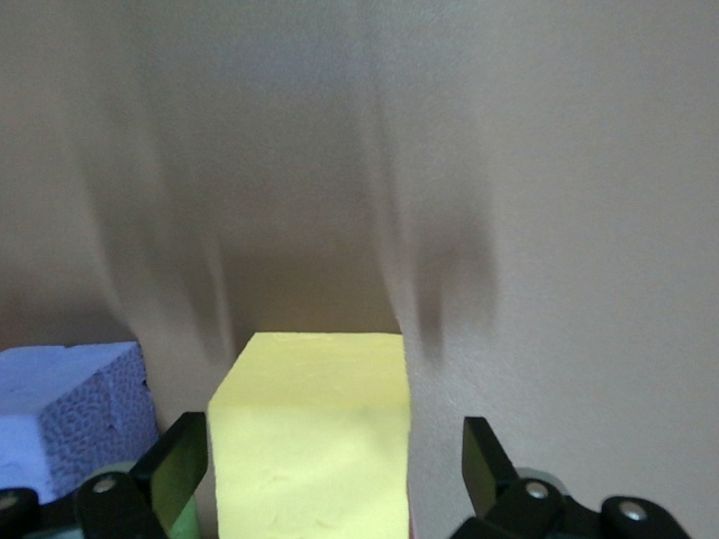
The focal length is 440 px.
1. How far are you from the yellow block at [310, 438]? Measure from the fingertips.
4.2 centimetres.
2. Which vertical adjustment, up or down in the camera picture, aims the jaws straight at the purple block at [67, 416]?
Up.
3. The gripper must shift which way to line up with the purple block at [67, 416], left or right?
Left.
